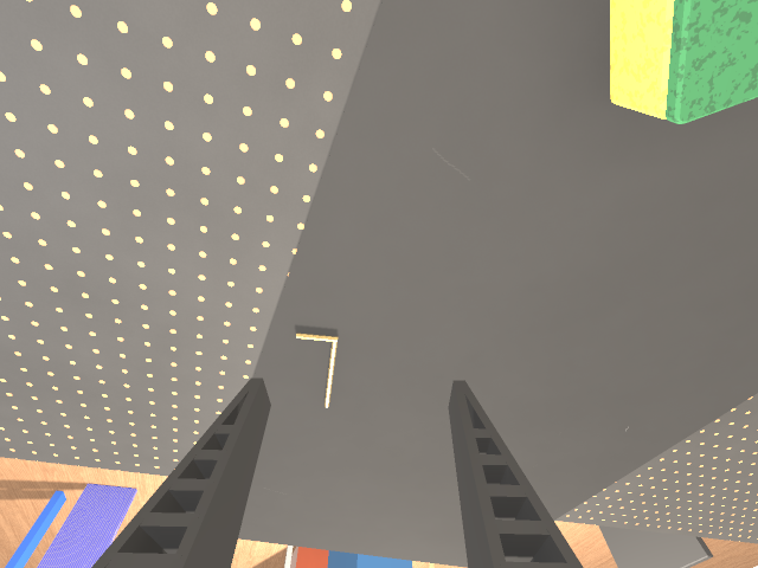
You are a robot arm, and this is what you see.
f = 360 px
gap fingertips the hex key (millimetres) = 96
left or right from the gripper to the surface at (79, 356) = left
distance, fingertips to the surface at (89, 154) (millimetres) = 150
